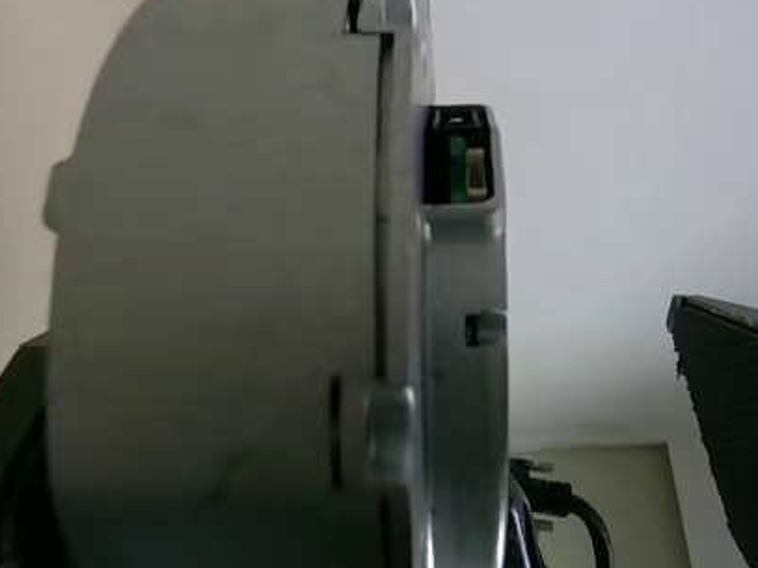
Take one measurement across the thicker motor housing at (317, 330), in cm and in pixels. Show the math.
Actual span ≈ 4.2 cm
Edge pixels: (52, 333), (504, 329)
Apparent span = √((504 − 52)² + (333 − 329)²) = 452 px
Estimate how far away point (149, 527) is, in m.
0.061
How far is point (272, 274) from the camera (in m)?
0.061
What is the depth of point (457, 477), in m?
0.075
